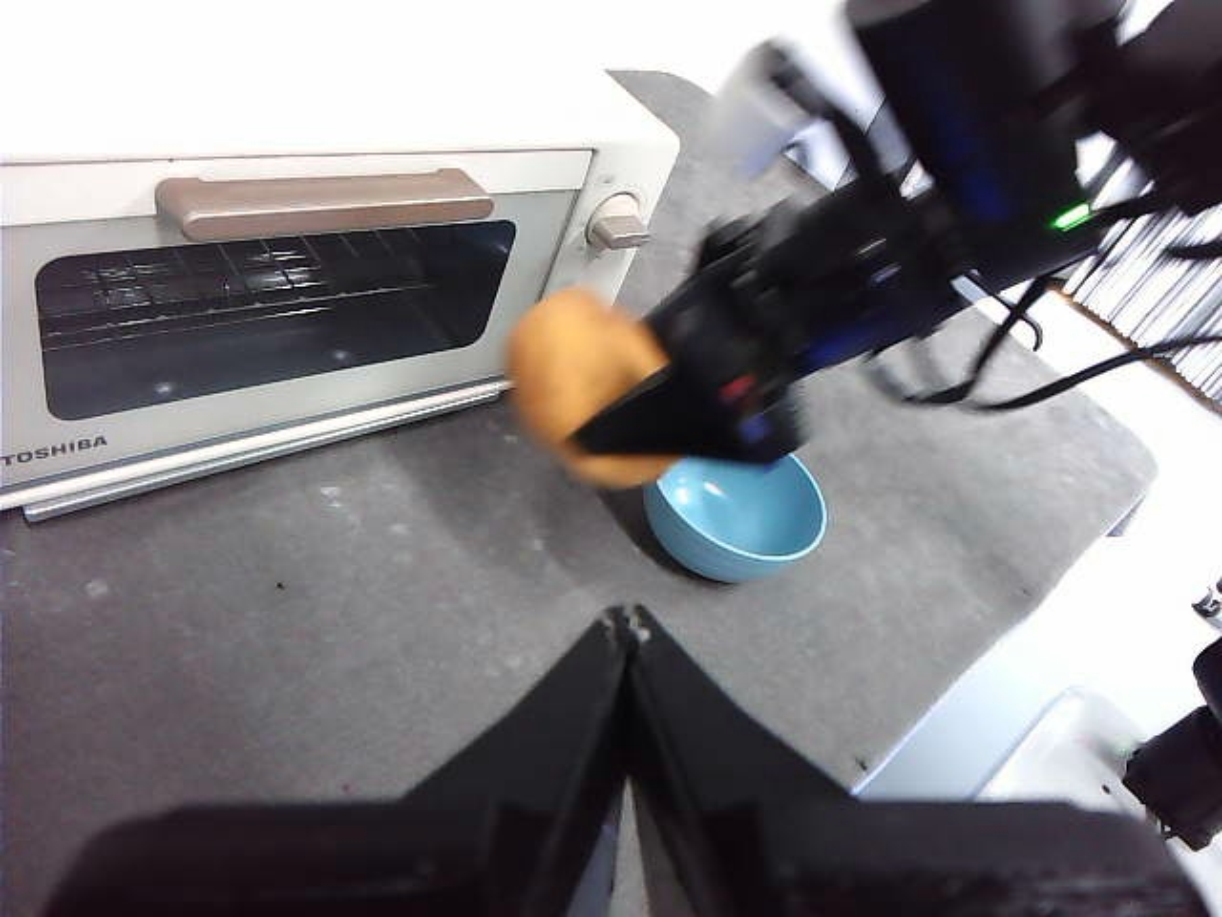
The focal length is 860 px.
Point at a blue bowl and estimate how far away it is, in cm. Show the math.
Position in the image: (732, 520)
Endpoints: (651, 522), (826, 516)
Size in the image = √((826 - 651)² + (522 - 516)²) = 175 px
Physical size ≈ 11.1 cm
Depth = focal length · physical size / size in the image = 860 · 11.1 / 175 = 54.5 cm
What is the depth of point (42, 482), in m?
0.395
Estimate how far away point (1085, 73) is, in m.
0.253
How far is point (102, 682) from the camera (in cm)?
37.7
